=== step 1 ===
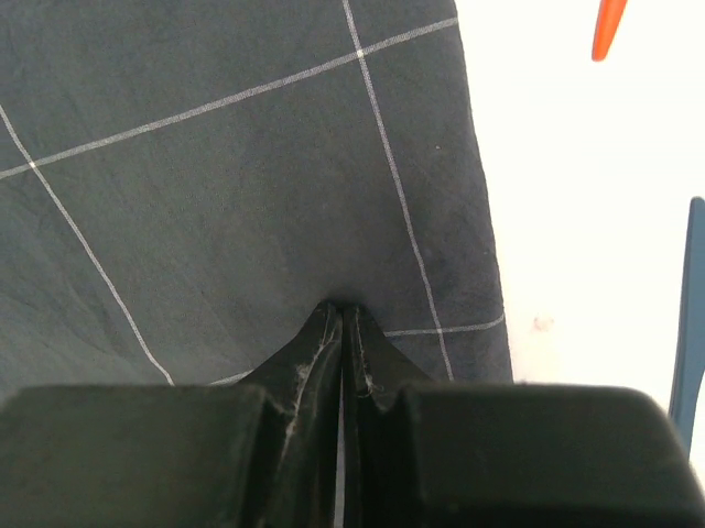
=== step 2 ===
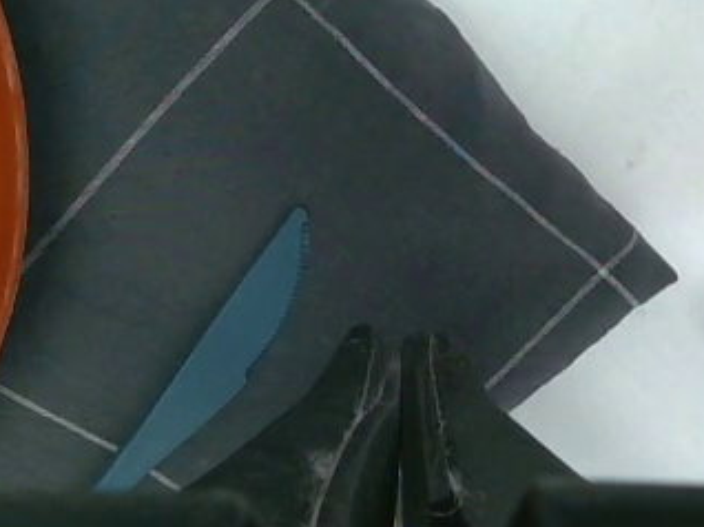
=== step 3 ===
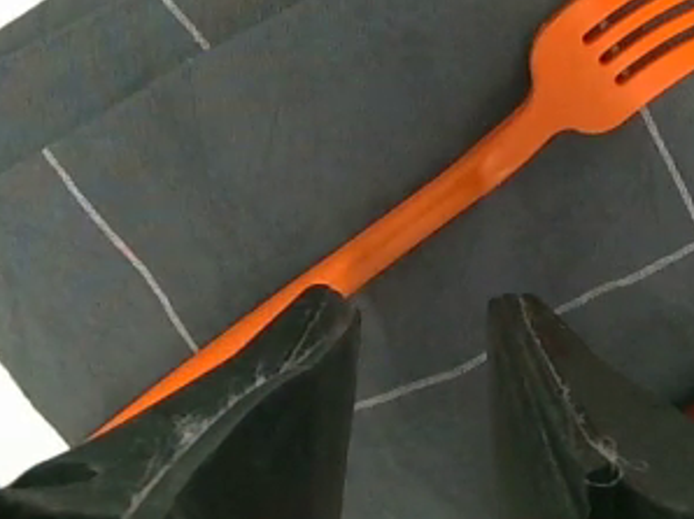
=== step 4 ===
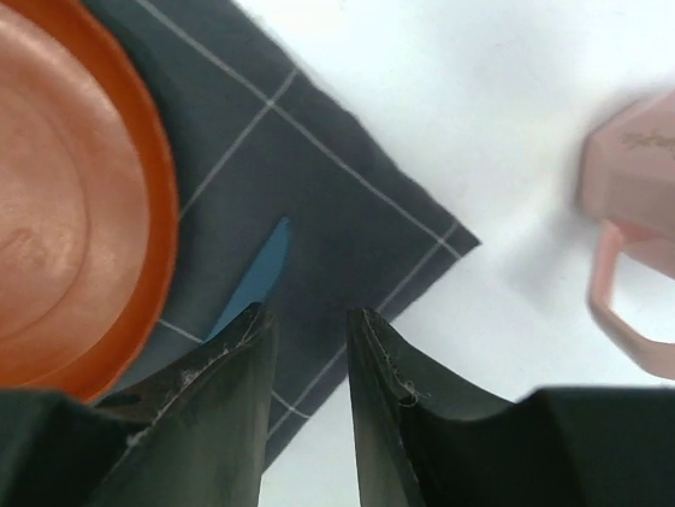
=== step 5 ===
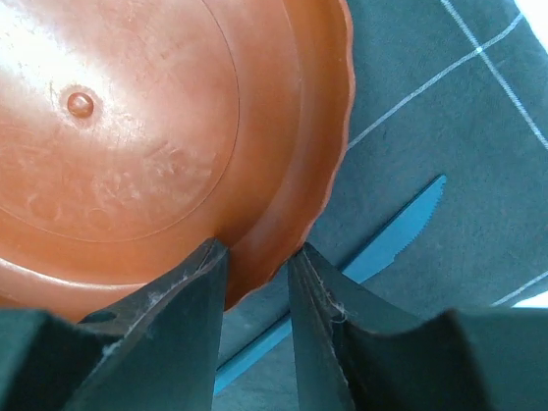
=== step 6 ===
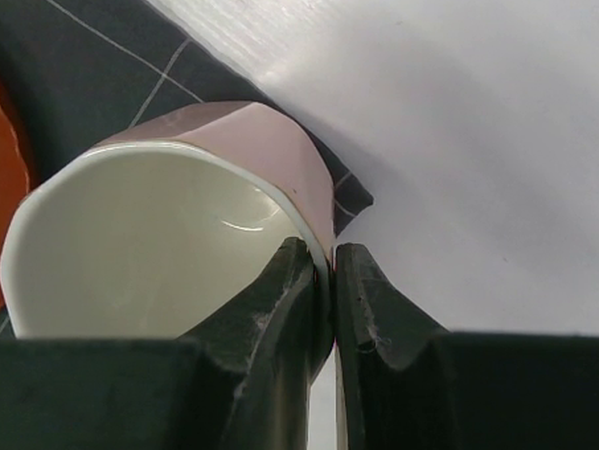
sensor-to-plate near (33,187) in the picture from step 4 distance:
16.3cm
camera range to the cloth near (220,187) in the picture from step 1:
13.8cm
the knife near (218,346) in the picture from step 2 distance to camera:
18.0cm
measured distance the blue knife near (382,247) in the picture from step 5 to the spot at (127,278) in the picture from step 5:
10.2cm
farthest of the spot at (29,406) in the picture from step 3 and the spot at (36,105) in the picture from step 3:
The spot at (29,406) in the picture from step 3
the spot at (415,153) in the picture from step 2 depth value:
16.6cm
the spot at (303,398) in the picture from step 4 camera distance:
22.0cm
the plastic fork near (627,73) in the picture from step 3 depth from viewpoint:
15.2cm
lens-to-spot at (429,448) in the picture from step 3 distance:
18.5cm
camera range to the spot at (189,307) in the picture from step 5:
8.1cm
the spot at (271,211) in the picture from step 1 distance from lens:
14.0cm
